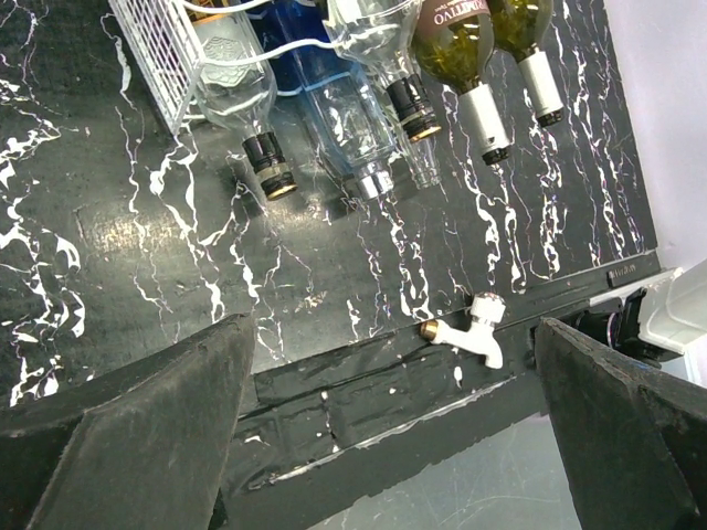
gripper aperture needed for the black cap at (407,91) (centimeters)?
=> About 2.8 centimeters
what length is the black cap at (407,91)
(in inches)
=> About 1.9 inches
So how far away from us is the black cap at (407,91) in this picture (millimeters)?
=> About 372 millimeters
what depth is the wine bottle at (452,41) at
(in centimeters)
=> About 40.4 centimeters
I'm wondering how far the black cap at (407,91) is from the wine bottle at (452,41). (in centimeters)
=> About 7.4 centimeters
